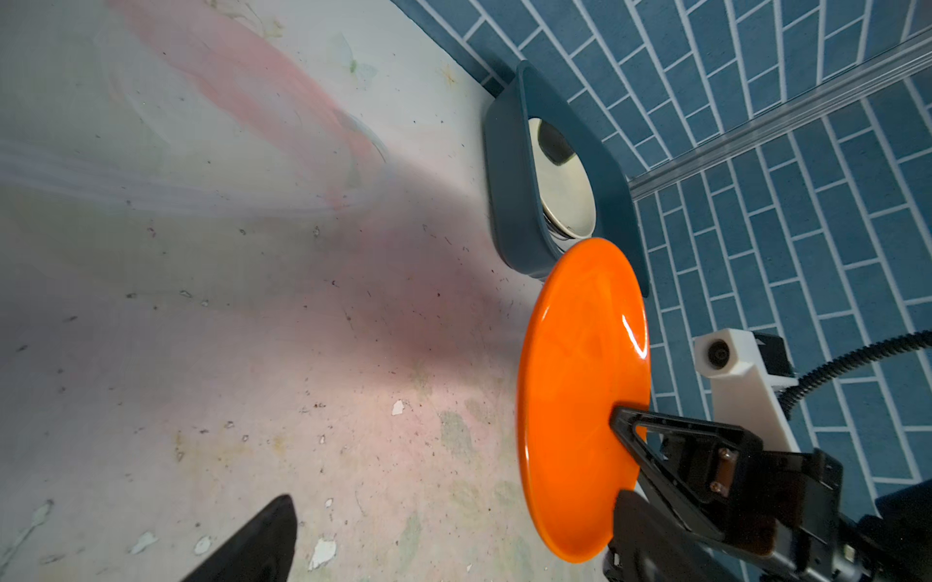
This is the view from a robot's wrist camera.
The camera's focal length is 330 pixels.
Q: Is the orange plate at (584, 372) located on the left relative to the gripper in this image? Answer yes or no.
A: No.
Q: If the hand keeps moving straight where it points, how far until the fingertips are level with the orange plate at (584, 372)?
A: About 9.1 cm.
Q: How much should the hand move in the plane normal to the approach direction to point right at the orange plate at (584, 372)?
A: 7.7 cm right, 2.2 cm down.
